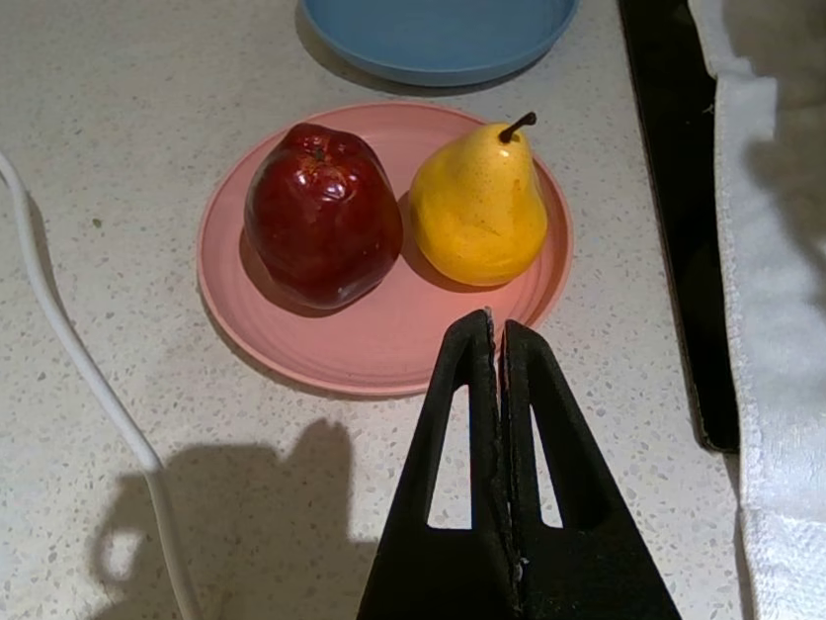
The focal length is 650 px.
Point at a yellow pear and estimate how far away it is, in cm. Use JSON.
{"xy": [479, 216], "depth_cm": 29.0}
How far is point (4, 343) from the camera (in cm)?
31.9
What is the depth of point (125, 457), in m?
0.292
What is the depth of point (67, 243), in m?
0.349
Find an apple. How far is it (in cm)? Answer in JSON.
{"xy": [321, 206], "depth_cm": 26.8}
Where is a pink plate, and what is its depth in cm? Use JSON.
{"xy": [361, 349], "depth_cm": 31.6}
